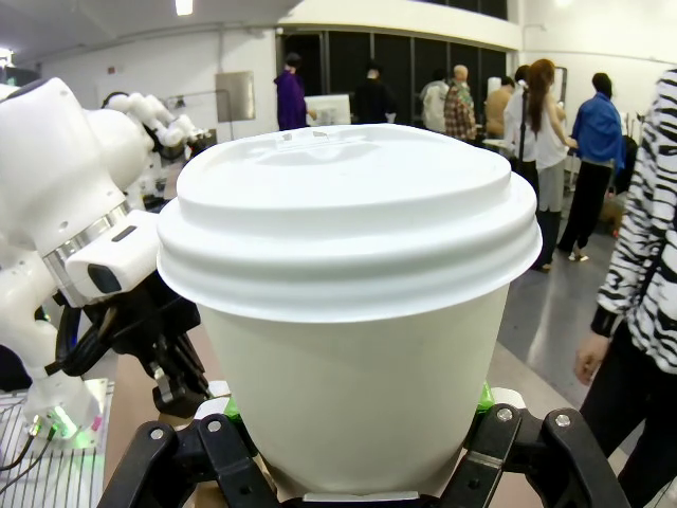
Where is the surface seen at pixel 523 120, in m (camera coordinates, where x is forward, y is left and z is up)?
(2.558, -1.401, 1.078)

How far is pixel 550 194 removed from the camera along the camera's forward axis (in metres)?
2.689

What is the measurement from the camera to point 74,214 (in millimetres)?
223

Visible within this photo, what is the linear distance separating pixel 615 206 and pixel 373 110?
10.108ft

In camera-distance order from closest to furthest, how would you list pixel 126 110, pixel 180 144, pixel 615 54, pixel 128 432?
pixel 128 432, pixel 126 110, pixel 180 144, pixel 615 54

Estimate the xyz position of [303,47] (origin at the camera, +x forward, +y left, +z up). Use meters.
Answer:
(5.715, 0.596, 3.582)

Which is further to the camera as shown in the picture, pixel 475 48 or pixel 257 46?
pixel 475 48

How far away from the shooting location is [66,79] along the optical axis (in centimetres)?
441.9

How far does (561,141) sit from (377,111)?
7.251 ft

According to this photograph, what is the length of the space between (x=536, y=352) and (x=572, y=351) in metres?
0.250

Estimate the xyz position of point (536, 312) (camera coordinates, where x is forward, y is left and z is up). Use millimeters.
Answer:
(2391, -1360, -348)

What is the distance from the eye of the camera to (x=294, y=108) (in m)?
3.953

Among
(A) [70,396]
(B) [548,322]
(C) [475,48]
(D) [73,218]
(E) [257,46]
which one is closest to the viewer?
(D) [73,218]

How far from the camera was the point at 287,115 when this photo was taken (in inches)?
157.33

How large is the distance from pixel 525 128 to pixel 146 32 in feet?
17.722

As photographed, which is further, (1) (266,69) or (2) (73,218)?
(1) (266,69)

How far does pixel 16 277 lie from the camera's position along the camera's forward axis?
53.2cm

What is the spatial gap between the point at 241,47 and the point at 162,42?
4.261ft

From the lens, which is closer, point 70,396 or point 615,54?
point 70,396

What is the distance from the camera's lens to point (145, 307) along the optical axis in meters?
0.282

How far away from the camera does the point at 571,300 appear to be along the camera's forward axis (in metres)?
2.504

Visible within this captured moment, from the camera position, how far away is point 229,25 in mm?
5147

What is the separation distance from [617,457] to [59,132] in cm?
200.5
